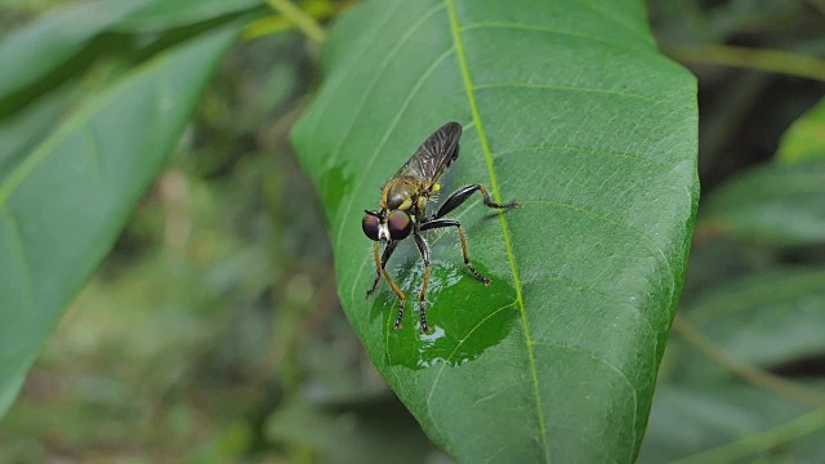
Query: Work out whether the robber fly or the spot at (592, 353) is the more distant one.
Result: the robber fly
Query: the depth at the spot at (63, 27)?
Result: 13.0 cm
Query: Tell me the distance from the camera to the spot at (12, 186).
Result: 12.1 cm
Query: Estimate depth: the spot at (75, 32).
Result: 12.9 cm
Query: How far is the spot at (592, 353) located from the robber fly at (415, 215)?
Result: 2.7 cm
